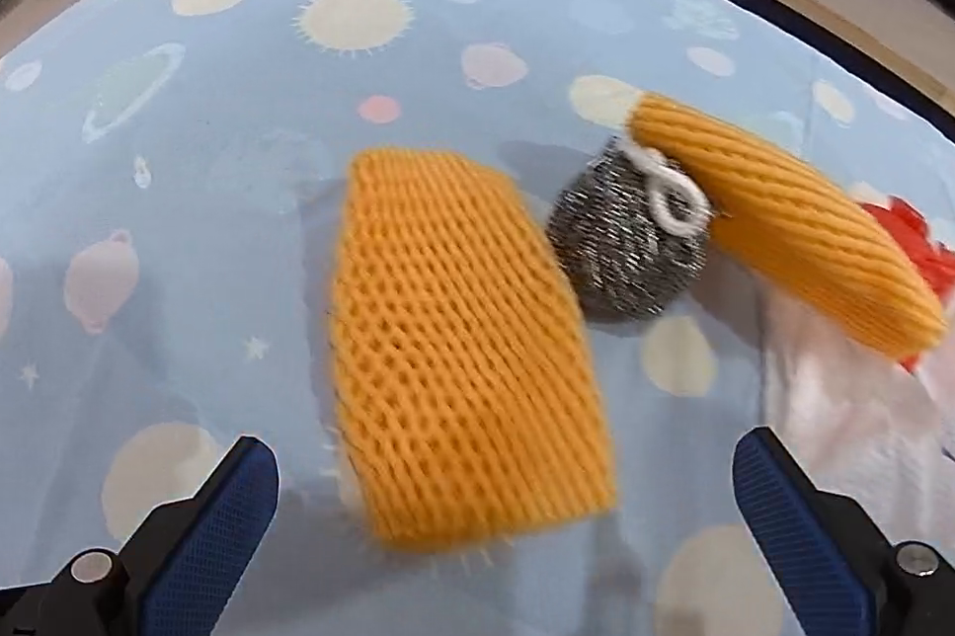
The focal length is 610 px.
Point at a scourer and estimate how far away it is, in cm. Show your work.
Position in the image: (628, 250)
Edges: (573, 182), (683, 291)
Size in pixels = sqrt((683 - 573)**2 + (291 - 182)**2) = 155 px
Actual size ~ 5.3 cm
Depth = focal length * actual size / size in pixels = 610 * 5.3 / 155 = 20.9 cm
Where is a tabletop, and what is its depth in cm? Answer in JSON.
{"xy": [36, 176], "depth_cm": 21.6}
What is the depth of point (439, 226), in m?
0.20
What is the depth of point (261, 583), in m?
0.15
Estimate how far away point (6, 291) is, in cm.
18.4
